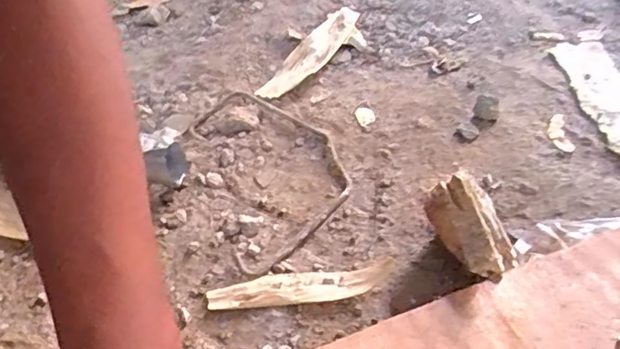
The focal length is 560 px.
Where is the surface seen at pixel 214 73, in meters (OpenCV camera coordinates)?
(-0.099, -0.105, 0.582)

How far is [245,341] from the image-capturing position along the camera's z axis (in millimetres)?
378

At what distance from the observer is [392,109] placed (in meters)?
0.54

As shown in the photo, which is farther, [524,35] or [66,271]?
[524,35]

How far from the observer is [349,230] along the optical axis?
437 millimetres

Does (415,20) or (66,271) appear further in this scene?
(415,20)

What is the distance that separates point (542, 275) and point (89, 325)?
0.28m

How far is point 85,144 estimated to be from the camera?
255 mm

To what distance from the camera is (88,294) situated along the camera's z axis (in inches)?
10.20

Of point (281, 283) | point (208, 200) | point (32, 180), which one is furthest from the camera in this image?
point (208, 200)

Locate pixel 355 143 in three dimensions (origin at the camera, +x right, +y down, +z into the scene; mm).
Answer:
(41, -28, 504)

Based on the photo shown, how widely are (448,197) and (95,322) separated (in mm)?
234

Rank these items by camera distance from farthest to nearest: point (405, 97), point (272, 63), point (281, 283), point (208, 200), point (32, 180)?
1. point (272, 63)
2. point (405, 97)
3. point (208, 200)
4. point (281, 283)
5. point (32, 180)

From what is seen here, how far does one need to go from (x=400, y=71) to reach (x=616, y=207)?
0.24m

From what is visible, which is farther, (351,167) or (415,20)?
(415,20)

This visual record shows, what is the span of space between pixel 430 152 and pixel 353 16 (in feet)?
0.70

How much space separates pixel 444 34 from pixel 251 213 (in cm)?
31.7

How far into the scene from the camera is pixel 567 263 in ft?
1.24

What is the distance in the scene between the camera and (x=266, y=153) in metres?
0.50

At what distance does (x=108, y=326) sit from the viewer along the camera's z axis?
26.0 cm

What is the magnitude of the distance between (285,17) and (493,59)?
24.1 cm

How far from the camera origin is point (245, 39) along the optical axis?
631mm

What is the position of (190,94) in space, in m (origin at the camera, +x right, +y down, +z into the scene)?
(-0.119, -0.080, 0.558)
